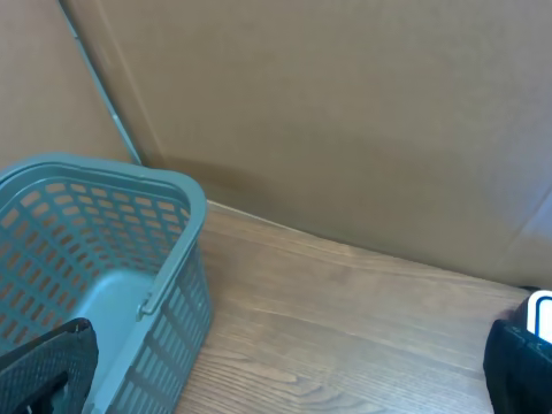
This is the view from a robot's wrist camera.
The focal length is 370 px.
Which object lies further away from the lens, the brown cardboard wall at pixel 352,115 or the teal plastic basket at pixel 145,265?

The teal plastic basket

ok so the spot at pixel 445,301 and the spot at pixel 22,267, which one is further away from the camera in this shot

The spot at pixel 445,301

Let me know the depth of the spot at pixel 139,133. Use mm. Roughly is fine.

About 784 millimetres

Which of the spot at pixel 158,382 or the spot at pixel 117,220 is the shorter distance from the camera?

The spot at pixel 158,382

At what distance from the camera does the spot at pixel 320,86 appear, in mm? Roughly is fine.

About 505 millimetres

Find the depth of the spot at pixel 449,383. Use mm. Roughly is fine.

About 541 millimetres

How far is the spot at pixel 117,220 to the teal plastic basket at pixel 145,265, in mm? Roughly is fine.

About 120 millimetres

